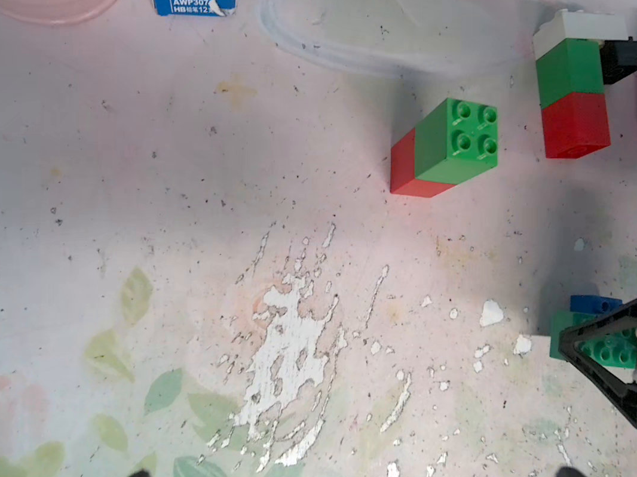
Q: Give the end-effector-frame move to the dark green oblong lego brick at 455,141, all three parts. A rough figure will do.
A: 54 mm right, 39 mm up and 149 mm forward
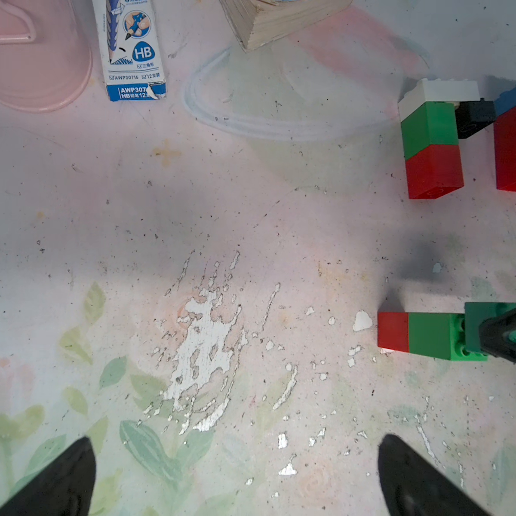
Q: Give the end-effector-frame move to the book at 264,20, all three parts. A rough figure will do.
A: 24 mm right, 159 mm up and 250 mm forward
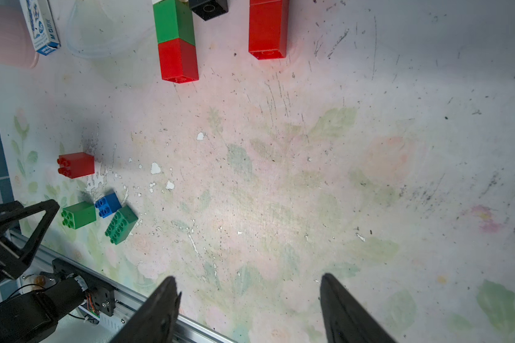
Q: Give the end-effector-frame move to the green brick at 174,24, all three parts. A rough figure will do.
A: 81 mm left, 117 mm up and 214 mm forward
